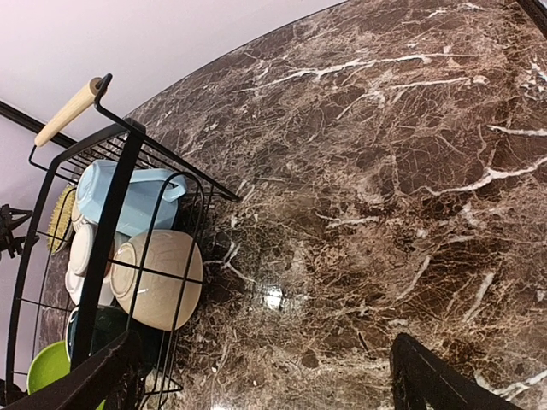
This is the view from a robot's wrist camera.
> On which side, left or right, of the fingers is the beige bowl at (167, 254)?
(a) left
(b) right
a
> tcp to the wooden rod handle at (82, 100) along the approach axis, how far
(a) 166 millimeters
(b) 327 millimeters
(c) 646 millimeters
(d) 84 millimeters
a
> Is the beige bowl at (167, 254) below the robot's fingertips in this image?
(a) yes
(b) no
b
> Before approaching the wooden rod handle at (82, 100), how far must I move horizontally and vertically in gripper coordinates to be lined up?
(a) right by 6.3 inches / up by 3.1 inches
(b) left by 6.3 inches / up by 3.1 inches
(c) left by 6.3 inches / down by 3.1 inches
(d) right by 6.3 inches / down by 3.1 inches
b
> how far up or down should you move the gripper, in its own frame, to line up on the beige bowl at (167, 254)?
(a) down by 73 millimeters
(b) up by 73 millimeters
a
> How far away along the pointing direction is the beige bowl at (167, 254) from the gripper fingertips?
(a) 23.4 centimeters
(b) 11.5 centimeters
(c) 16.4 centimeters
c
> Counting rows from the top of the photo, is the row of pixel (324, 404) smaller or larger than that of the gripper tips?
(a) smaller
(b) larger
b
